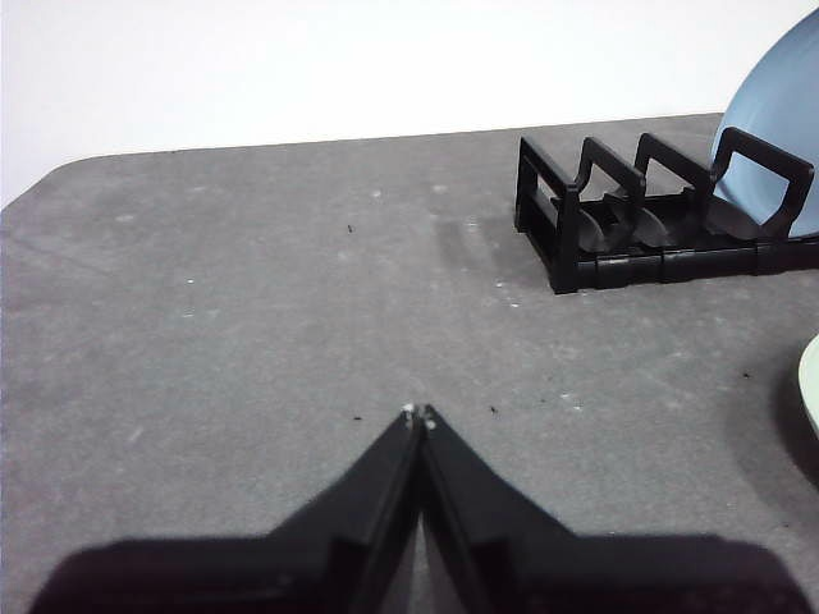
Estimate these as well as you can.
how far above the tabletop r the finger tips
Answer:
The tips are 4.7 inches up.
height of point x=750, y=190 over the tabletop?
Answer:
Its height is 0.9 inches.
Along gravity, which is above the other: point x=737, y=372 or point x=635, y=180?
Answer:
Point x=635, y=180 is higher.
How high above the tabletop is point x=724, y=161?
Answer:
Its height is 1.8 inches.
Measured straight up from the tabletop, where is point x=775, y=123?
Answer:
It's 2.9 inches up.
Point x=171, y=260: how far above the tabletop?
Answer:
Its height is 0.0 inches.
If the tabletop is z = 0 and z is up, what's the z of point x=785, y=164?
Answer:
It's 2.6 inches up.
